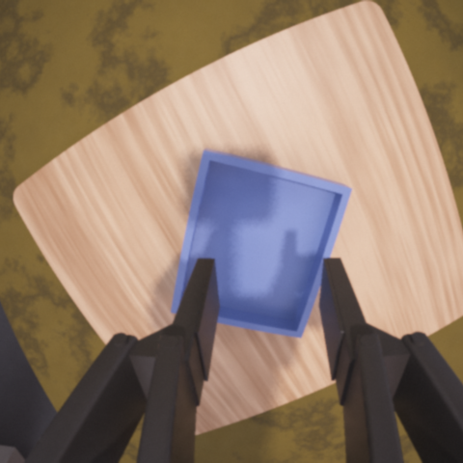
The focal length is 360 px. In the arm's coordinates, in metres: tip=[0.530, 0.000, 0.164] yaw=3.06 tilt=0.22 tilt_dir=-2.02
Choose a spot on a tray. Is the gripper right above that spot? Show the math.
Tray: pixel (261, 239)
Where the gripper would land: (256, 216)
Offset right in the picture ≈ 0.003 m
Offset up in the picture ≈ -0.017 m
Picture right, in the arm's axes = (cos(yaw), sin(yaw)) = (cos(3.06), sin(3.06)) = (-0.997, 0.082)
Picture up, in the arm's axes = (-sin(yaw), cos(yaw)) = (-0.082, -0.997)
Move = offset right * picture right + offset up * picture up = 0.003 * (-0.997, 0.082) + (-0.017) * (-0.082, -0.997) = (-0.002, 0.017) m
New position = tip + move = (0.530, 0.000) + (-0.002, 0.017) = (0.528, 0.017) m
Distance to move = sqrt((-0.002)^2 + 0.017^2) = 0.017 m
Lined up (within 0.02 m)? 0.017 < 0.02, so yes
